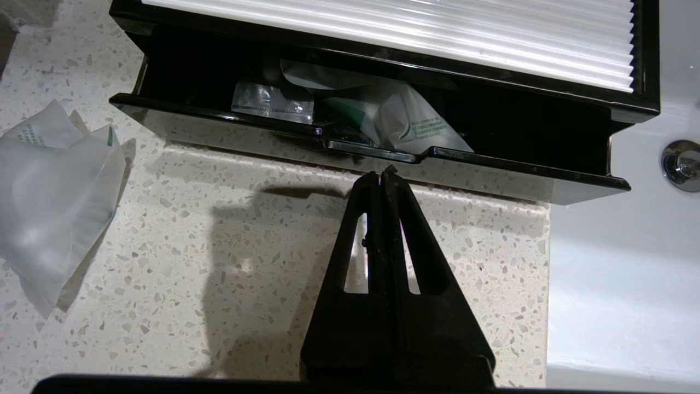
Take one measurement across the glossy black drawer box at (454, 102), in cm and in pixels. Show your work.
Physical size ≈ 21.3 cm
Edge pixels: (111, 101), (658, 103)
Apparent size = √((658 - 111)² + (103 - 101)²) = 547 px
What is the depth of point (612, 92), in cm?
13.8
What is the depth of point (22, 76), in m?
0.196
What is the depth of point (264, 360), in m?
0.175
